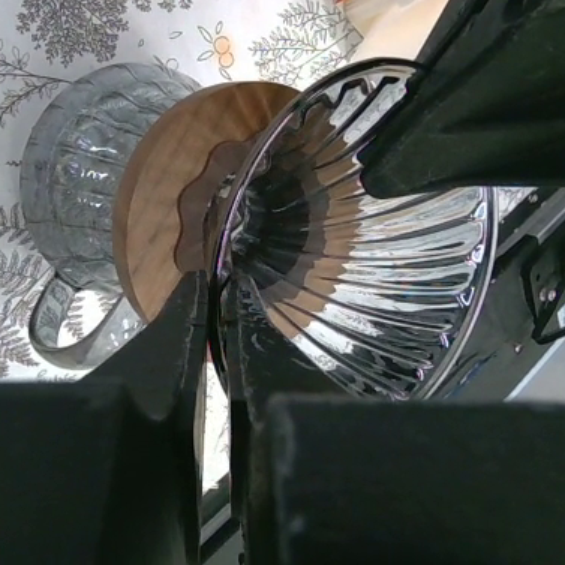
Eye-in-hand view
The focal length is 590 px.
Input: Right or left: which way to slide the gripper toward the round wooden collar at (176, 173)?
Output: Left
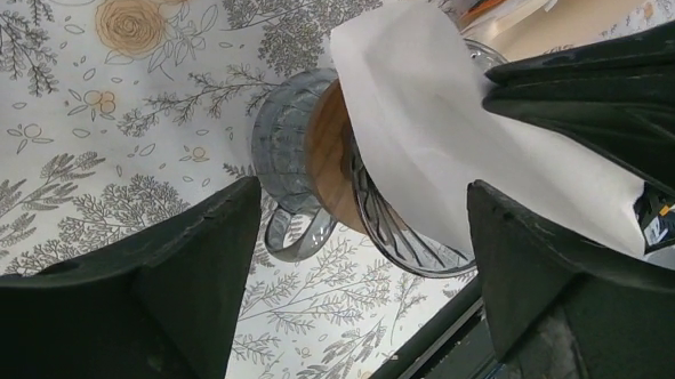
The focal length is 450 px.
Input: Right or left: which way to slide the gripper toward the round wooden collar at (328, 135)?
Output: Left
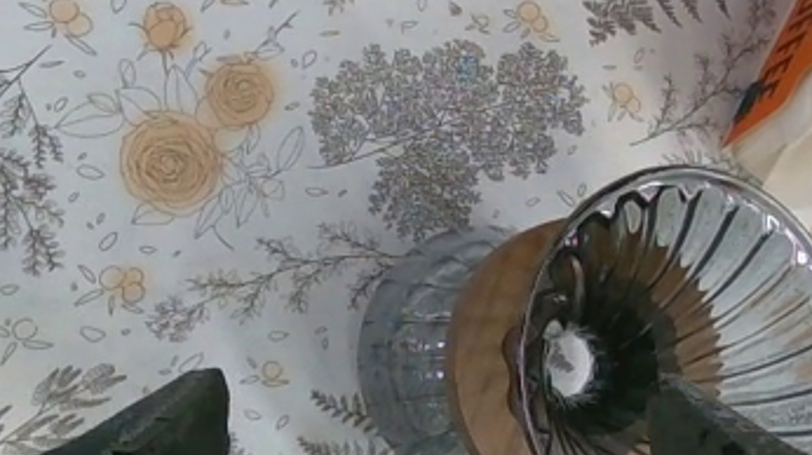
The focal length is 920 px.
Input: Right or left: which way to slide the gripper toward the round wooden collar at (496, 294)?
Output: Right
